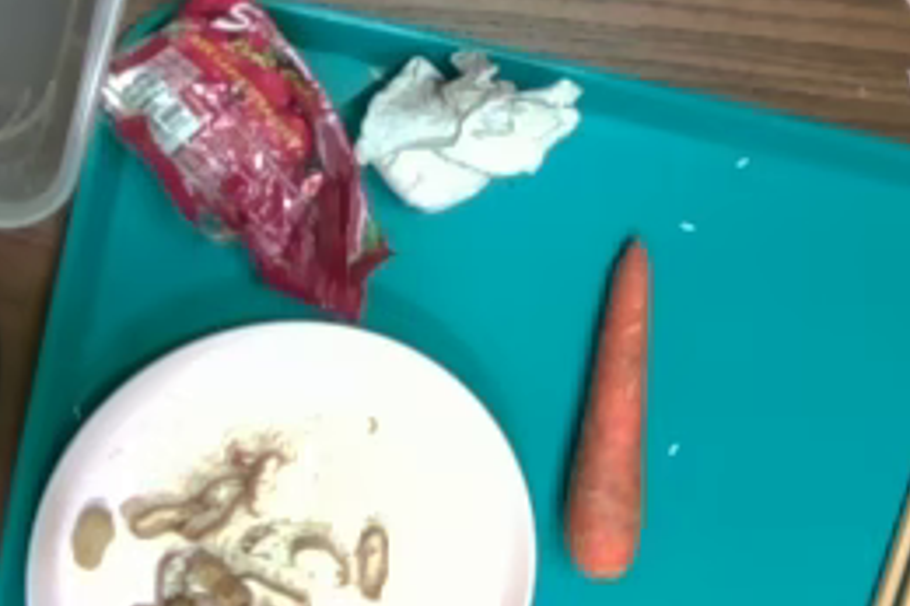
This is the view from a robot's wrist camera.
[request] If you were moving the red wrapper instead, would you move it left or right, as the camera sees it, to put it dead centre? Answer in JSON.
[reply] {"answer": "right"}
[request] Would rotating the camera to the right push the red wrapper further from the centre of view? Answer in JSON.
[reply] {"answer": "yes"}
